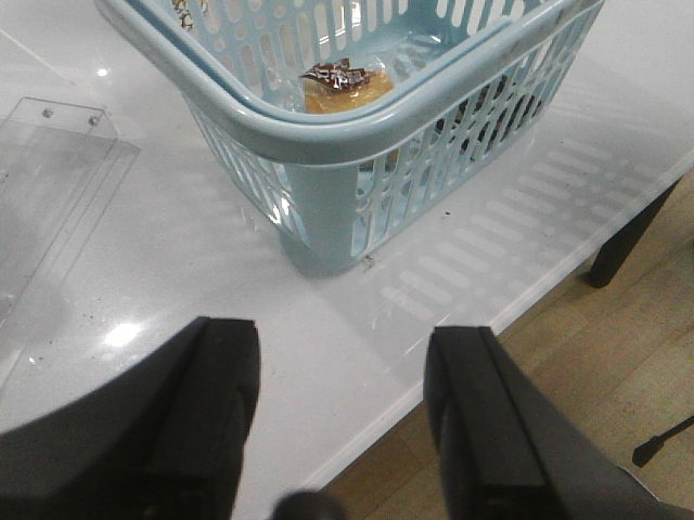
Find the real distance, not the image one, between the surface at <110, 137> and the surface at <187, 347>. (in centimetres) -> ~43.5 centimetres
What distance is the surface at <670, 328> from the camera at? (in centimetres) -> Estimated at 120.3 centimetres.
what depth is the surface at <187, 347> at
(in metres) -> It's roughly 0.100 metres from the lens.
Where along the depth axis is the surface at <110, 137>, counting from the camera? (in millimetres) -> The surface at <110, 137> sits about 479 millimetres away.
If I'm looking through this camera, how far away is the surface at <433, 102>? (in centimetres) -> The depth is 24.3 centimetres.
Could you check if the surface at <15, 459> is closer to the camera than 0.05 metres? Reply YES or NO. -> NO.
